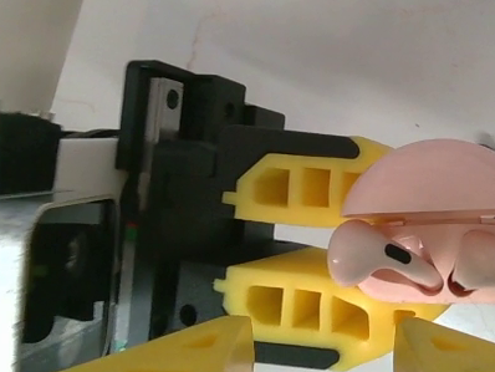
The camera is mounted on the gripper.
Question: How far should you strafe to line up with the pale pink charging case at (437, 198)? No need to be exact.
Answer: Right by 25 mm.

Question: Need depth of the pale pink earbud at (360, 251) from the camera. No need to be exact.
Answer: About 108 mm.

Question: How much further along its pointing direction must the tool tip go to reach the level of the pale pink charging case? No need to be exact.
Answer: About 23 mm.

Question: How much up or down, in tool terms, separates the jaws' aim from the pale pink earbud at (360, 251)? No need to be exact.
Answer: Up by 6 mm.

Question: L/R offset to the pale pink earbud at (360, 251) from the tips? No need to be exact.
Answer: Right by 8 mm.

